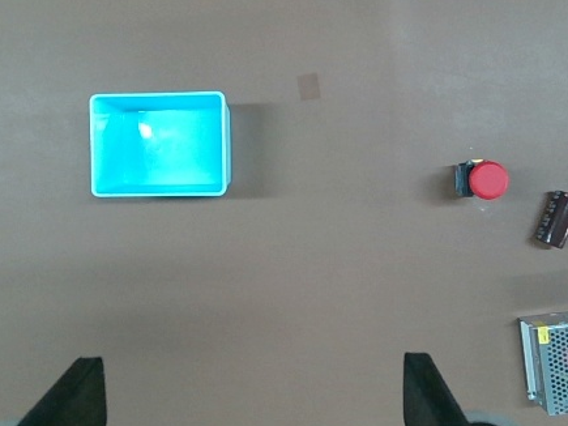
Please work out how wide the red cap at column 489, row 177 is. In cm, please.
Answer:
Approx. 3.9 centimetres
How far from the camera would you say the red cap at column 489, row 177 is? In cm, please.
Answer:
Approx. 50.5 centimetres
